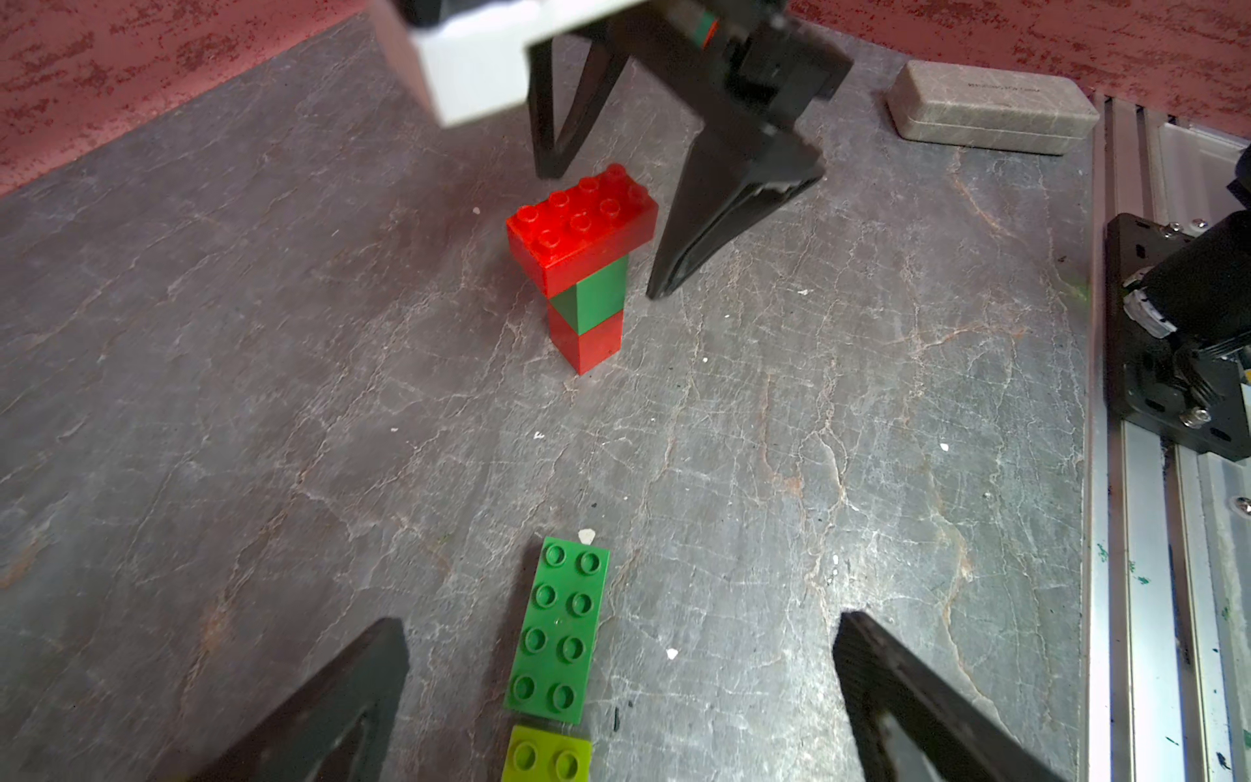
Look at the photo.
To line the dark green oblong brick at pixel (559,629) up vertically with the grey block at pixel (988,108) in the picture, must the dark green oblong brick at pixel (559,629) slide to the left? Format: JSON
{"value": "no"}
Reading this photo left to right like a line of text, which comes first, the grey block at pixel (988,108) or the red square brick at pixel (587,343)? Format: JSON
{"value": "the red square brick"}
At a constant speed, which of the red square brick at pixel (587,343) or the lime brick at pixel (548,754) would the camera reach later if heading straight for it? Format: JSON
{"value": "the red square brick"}
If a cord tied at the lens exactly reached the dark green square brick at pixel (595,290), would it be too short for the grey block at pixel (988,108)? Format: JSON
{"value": "yes"}
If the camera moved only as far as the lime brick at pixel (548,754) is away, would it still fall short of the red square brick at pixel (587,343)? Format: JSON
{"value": "yes"}
